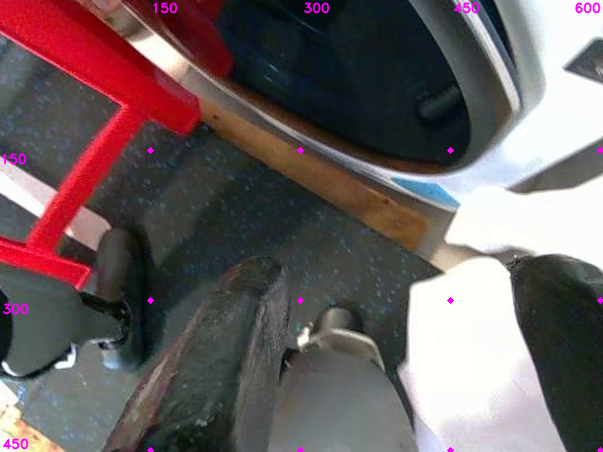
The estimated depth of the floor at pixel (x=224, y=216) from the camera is 655 mm.
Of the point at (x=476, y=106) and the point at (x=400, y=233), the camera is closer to the point at (x=476, y=106).
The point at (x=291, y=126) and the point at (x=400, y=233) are 232 mm apart.
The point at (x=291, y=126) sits 588 mm from the camera.
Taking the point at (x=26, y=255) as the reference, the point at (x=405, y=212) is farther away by 146 mm.
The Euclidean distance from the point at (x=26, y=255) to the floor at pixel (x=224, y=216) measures 240 mm.
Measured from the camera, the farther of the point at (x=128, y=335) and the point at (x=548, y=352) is the point at (x=128, y=335).
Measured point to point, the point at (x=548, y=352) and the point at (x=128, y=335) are 608 mm apart.
